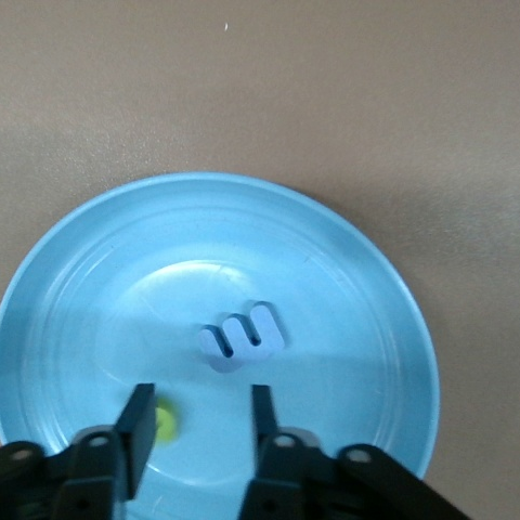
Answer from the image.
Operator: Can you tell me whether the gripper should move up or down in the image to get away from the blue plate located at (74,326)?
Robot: down
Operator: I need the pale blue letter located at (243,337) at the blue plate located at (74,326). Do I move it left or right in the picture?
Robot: left
